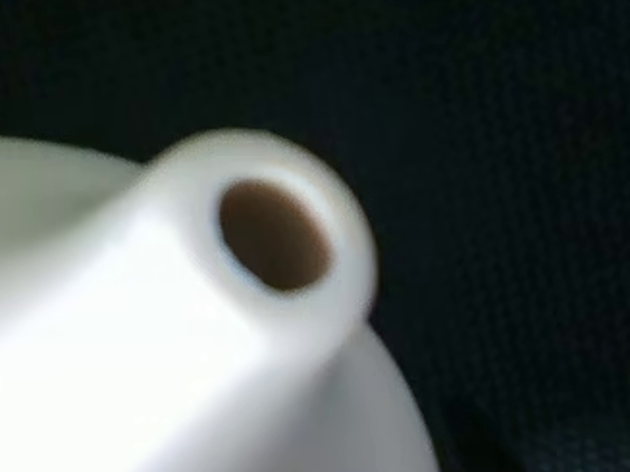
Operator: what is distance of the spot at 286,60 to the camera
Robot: 12.2 centimeters
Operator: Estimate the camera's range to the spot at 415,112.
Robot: 12.4 centimeters
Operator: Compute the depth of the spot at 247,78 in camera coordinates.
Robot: 12.3 centimeters
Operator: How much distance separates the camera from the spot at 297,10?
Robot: 12.1 centimeters
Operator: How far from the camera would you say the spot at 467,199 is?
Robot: 12.7 centimeters
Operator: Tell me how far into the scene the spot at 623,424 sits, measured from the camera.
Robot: 13.5 centimeters
